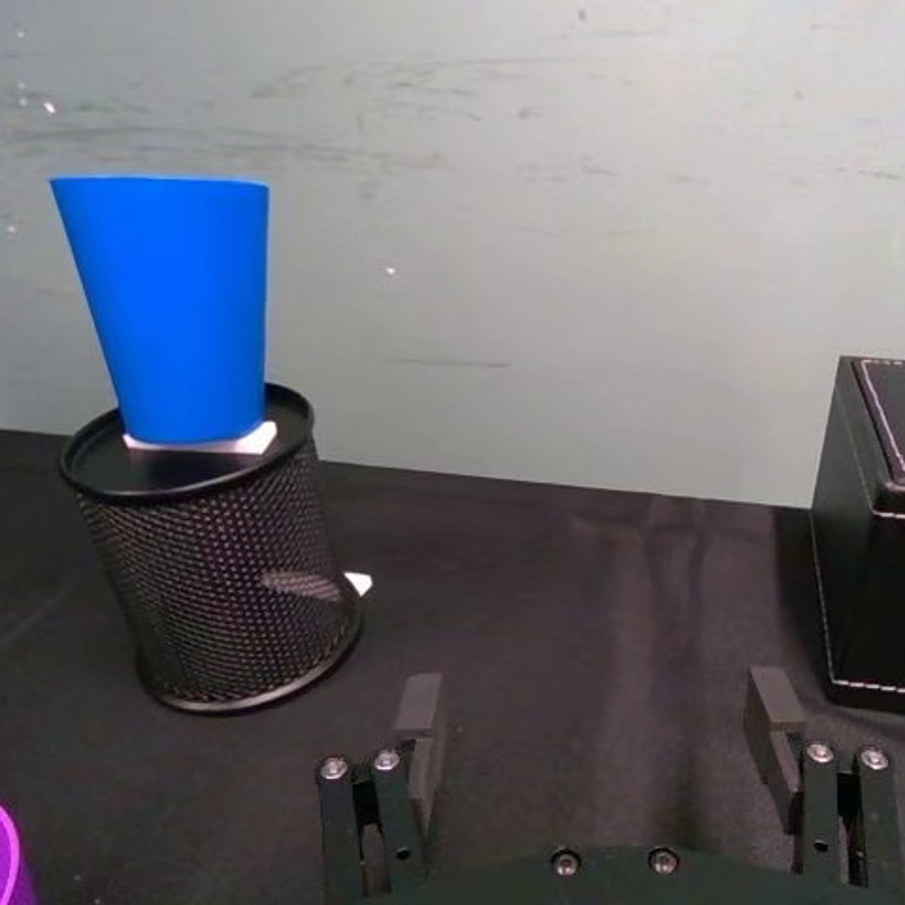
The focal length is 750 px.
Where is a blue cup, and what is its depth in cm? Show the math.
Location: (170, 249)
Endpoints: (159, 176), (159, 442)
Span in the image = 442 - 176 = 266 px
True span: about 8.2 cm
Distance from the camera = focal length * true span / span in the image = 750 * 8.2 / 266 = 23.1 cm
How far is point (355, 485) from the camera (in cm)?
42.3
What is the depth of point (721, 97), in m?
0.583
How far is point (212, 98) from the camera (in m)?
0.657
